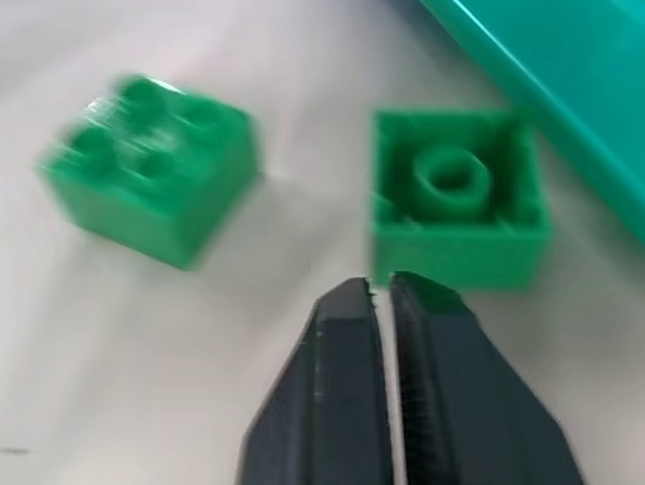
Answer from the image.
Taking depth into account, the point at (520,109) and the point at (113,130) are 8.4 centimeters apart.
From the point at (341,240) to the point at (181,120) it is 4.3 centimeters.
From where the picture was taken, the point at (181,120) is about 13.0 centimeters away.
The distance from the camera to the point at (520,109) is 12.2 centimeters.
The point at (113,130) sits 12.9 centimeters from the camera.
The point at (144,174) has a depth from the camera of 12.6 centimeters.
